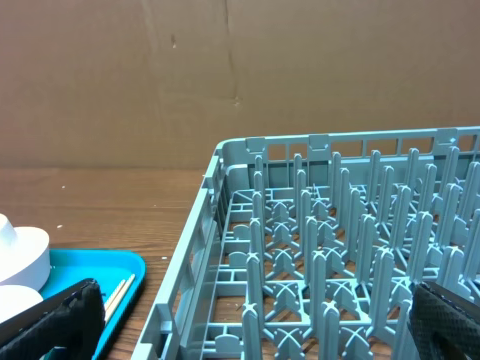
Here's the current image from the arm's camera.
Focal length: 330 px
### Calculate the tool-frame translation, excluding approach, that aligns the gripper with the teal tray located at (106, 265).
left by 185 mm, then down by 190 mm

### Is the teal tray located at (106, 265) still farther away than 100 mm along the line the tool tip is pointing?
yes

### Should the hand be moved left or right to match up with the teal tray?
left

